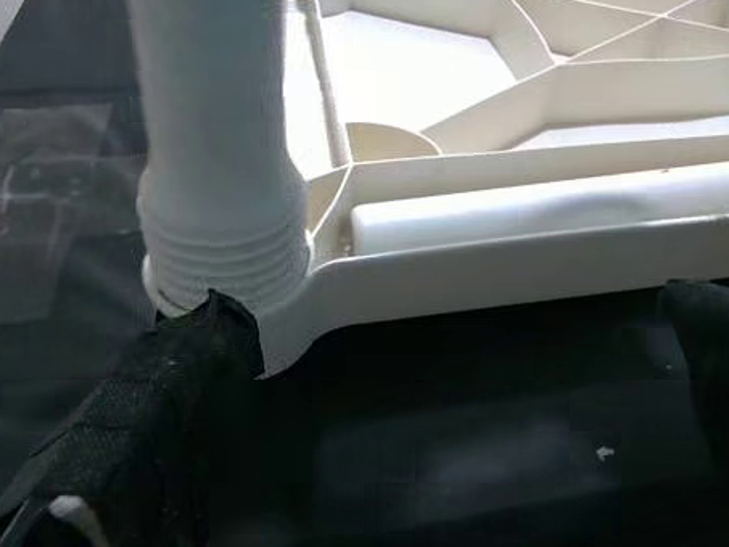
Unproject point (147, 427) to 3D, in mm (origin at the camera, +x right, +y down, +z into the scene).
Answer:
(-22, 16, 70)

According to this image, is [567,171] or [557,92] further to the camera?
[557,92]

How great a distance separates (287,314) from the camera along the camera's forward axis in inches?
8.47

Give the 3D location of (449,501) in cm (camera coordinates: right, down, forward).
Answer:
(2.6, 6.8, 19.6)

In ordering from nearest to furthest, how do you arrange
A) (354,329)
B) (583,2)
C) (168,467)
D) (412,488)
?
(168,467) < (412,488) < (354,329) < (583,2)

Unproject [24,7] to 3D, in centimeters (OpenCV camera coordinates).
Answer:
(-20.5, -16.2, 41.0)

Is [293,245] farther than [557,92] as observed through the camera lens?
No

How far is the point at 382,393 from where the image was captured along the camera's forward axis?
21.8cm

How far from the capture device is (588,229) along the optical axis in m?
0.22

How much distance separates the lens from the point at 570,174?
25.0 cm

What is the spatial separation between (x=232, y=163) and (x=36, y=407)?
10.5 centimetres

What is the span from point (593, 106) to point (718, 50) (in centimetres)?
8.4

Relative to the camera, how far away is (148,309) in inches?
9.70

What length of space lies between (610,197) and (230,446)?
0.18 m

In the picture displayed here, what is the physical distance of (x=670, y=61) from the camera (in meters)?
0.31

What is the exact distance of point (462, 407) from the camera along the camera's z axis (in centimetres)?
21.4

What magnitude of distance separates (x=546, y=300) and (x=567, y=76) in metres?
0.13

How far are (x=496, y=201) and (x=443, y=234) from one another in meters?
0.02

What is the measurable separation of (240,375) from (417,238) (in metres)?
0.14

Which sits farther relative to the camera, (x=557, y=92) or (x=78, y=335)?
(x=557, y=92)

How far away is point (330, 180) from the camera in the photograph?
23.4cm

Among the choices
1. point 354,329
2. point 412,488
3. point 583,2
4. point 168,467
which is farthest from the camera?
point 583,2

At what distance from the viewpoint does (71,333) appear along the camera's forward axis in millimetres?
240
